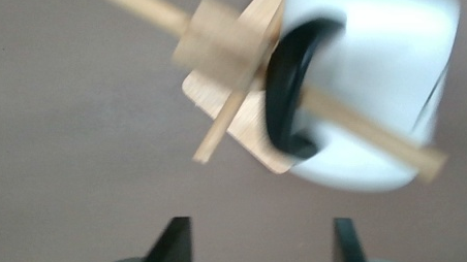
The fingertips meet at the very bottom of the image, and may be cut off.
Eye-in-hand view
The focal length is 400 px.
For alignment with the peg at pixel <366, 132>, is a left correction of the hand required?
No
